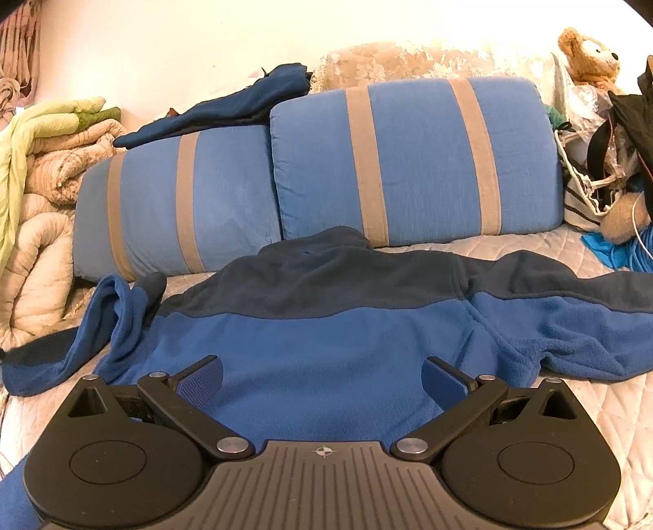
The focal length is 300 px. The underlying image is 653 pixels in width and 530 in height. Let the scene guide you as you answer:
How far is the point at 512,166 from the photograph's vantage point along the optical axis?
0.440 meters

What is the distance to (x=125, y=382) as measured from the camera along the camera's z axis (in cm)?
30.0

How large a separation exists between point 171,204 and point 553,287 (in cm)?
65.8

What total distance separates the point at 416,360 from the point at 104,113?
3.668 ft

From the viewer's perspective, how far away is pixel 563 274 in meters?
0.277

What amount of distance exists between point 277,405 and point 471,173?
0.467 meters

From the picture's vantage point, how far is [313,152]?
0.514m

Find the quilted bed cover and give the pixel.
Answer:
(612, 412)

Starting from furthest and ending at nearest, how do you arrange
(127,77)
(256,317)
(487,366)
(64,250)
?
(127,77) → (64,250) → (256,317) → (487,366)

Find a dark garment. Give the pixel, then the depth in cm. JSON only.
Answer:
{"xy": [229, 110], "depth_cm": 54.1}

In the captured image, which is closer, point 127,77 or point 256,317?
point 256,317

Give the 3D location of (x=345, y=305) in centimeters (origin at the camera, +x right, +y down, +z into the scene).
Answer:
(2.7, 2.3, 37.2)

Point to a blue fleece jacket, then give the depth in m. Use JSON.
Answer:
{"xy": [327, 334], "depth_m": 0.330}

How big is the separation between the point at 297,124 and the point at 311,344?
0.411m

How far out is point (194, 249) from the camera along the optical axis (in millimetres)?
585

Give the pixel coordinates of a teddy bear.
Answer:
(592, 53)

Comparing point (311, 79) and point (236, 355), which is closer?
point (236, 355)

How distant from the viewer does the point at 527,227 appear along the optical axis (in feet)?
1.527

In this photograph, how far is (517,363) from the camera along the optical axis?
0.207 metres

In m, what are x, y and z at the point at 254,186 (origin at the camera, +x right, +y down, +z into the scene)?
(-0.132, -0.194, 0.564)

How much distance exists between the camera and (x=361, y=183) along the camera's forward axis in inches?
19.89
